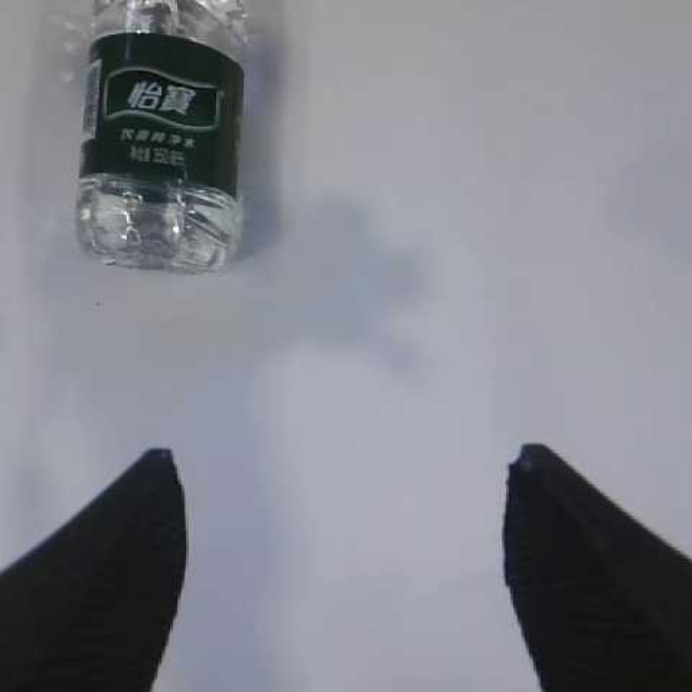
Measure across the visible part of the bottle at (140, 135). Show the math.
Real size ≈ 5.9 cm
Edges: (84, 134), (240, 137)
Size in the image = √((240 - 84)² + (137 - 134)²) = 156 px
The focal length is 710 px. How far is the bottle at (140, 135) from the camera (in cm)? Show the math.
Depth = focal length · real size / size in the image = 710 · 5.9 / 156 = 26.9 cm
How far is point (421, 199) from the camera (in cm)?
32.0
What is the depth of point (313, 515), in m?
0.31
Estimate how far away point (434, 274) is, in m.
0.32
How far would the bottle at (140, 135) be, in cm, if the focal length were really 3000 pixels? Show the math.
Depth = focal length · real size / size in the image = 3000 · 5.9 / 156 = 113.5 cm
